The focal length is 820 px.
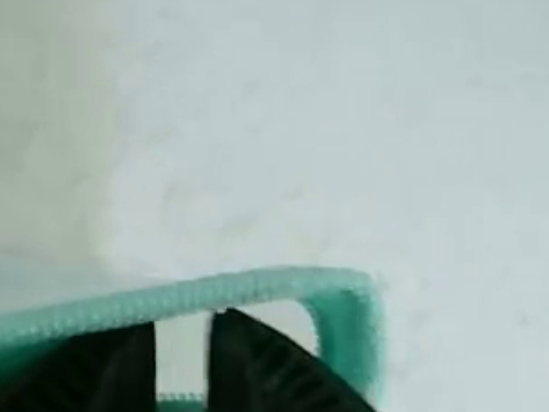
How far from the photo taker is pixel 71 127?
0.296 meters

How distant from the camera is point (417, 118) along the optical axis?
343mm

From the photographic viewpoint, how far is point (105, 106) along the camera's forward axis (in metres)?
0.301

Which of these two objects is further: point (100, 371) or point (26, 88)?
point (26, 88)

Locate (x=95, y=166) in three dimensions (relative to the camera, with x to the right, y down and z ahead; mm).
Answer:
(-66, -15, 299)

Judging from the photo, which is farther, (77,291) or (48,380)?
(77,291)

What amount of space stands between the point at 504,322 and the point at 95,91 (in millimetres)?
192

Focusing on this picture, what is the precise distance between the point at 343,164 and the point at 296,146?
2.1 centimetres

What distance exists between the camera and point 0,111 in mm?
288

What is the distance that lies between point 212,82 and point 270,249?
68 millimetres

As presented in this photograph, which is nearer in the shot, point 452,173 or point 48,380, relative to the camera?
point 48,380

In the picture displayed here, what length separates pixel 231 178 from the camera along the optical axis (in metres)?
0.317

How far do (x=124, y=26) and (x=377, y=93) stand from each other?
10.5cm

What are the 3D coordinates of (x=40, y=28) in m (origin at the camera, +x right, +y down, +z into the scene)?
(-0.085, -0.065, 0.293)

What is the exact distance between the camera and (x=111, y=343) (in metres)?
0.123

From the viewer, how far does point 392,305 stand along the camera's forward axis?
338 mm

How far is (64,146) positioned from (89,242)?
0.121ft

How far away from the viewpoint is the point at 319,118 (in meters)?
0.329

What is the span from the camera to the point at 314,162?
0.328 metres

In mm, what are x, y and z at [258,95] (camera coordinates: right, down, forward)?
(-6, -43, 321)

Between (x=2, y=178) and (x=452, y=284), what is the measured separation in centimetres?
18.4
